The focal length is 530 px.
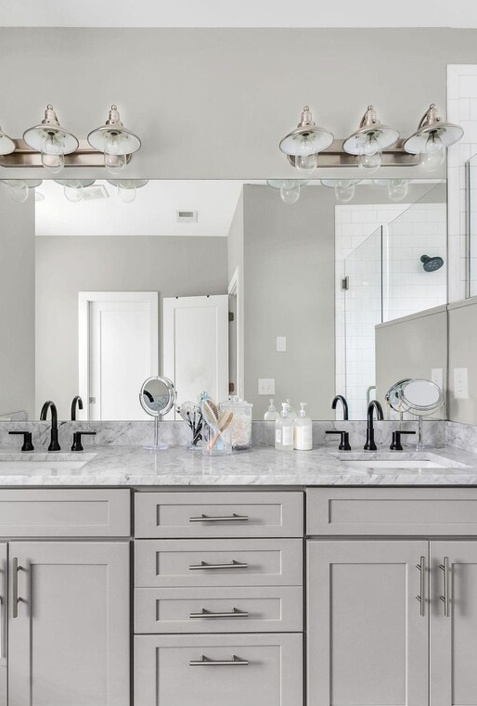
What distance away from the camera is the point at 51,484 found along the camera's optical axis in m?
1.69

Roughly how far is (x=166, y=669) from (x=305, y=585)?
51cm

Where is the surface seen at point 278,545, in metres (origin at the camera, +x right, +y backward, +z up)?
(0.13, -1.75, -0.62)

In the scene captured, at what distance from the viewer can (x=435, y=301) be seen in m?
2.40

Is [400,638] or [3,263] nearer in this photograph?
[400,638]

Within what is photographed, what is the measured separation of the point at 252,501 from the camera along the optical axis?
175cm

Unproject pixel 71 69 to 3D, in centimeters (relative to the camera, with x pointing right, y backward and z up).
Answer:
(-74, -230, 126)

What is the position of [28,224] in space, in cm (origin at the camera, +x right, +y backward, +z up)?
(-93, -231, 57)

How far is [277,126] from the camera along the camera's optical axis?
2355mm

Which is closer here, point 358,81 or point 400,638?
point 400,638

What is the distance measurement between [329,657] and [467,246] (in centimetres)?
172

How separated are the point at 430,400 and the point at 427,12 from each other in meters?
1.65

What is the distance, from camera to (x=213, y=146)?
7.71 ft

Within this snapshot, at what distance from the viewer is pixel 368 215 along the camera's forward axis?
2391 millimetres

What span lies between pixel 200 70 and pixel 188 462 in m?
1.70

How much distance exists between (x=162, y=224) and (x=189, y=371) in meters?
0.67

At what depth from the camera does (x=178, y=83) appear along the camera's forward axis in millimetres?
2327

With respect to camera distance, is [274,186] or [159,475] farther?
[274,186]

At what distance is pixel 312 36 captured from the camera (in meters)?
2.34

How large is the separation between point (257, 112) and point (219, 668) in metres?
2.17

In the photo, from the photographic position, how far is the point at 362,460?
2200 mm
